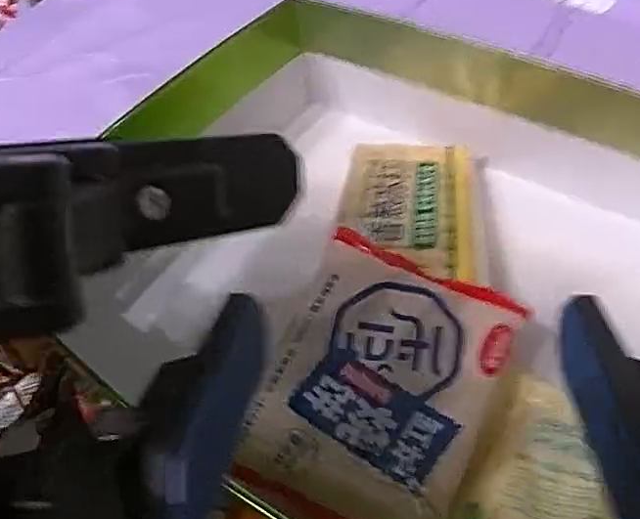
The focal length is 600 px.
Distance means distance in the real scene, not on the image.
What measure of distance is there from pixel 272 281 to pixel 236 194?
152 millimetres

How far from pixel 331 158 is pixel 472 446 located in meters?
0.177

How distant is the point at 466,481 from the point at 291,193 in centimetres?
10.1

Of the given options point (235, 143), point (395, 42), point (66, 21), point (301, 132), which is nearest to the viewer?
point (235, 143)

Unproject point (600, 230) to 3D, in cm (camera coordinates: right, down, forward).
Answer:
(12.4, -1.0, 24.8)

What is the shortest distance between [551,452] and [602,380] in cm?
9.6

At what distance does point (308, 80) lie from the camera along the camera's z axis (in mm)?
316

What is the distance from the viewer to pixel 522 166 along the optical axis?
265 millimetres

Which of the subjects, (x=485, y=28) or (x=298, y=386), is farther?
(x=485, y=28)

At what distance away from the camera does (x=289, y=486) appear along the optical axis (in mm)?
168

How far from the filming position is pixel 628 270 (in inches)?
9.18

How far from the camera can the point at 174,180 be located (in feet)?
0.321

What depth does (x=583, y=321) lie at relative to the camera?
0.330ft

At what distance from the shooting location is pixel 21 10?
69.2 centimetres

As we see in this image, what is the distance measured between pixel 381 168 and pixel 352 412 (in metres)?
0.122

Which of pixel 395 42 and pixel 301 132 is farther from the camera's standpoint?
pixel 301 132

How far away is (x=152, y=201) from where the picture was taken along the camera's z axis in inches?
3.77

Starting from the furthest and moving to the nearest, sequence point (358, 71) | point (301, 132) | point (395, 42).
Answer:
point (301, 132) → point (358, 71) → point (395, 42)

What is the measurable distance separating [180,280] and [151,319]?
2.3cm

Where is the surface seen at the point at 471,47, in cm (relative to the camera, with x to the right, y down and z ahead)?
(6.3, -8.9, 23.7)

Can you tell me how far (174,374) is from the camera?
0.306ft

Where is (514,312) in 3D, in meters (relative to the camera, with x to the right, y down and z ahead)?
(0.060, 0.018, 0.182)

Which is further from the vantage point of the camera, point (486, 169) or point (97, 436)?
point (486, 169)
